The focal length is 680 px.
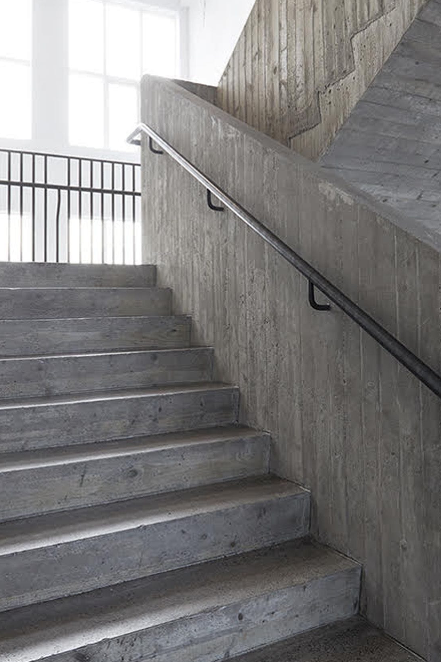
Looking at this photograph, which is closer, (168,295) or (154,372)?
(154,372)

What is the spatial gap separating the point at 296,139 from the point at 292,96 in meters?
0.23

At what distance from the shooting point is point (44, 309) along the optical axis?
10.5ft

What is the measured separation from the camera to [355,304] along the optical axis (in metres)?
1.99

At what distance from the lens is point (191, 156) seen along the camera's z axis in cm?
341

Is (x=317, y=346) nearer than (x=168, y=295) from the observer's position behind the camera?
Yes

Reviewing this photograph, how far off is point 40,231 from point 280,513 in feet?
25.4

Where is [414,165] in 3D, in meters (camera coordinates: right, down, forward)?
(0.99, -0.84, 3.33)

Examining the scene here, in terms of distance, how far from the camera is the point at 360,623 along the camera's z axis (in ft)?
6.77

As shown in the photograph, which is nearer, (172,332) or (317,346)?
(317,346)

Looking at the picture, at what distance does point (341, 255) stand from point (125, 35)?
993 centimetres

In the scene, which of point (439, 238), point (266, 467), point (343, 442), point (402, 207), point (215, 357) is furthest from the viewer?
point (402, 207)

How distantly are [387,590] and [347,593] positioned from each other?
0.14m

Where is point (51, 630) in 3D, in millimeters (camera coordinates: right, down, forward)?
(-413, 731, 1810)

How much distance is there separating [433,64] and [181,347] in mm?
1660

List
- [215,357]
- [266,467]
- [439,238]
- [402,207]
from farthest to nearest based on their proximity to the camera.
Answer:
[402,207] → [215,357] → [266,467] → [439,238]

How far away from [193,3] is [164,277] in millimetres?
8619

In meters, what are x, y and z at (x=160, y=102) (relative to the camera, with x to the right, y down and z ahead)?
(-0.34, -1.32, 3.85)

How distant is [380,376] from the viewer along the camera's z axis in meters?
1.99

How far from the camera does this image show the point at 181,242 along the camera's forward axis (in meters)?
3.51

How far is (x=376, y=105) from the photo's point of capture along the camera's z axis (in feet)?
9.39

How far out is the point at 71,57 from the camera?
33.6 ft

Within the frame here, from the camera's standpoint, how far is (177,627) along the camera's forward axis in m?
1.83
